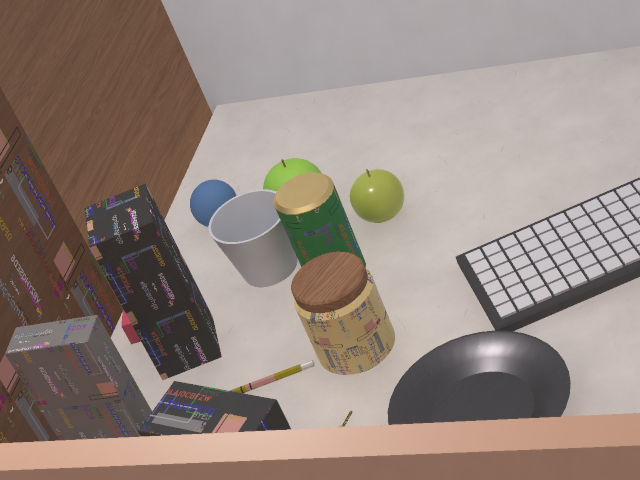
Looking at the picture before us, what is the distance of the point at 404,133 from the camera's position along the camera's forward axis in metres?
1.79

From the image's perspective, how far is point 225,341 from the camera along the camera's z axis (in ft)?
5.24

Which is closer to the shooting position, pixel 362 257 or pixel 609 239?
pixel 609 239

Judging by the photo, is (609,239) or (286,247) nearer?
(609,239)

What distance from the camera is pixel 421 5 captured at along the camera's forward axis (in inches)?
70.79

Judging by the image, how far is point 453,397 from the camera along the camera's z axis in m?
1.42

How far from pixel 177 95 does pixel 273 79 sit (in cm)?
183.7

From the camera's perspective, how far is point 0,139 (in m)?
2.06

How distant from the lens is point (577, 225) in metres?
1.53

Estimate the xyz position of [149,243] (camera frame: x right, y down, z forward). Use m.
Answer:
(-0.169, 0.003, 1.479)

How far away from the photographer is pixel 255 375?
1540 mm

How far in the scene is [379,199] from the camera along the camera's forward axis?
5.349ft

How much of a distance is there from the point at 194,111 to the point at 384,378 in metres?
2.25

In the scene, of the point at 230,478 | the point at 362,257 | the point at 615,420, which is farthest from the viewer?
the point at 362,257

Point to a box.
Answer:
[78,379]

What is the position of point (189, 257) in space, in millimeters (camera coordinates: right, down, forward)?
(-152, 20, 1736)

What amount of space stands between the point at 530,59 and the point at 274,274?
439 millimetres

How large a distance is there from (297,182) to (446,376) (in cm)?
27.2
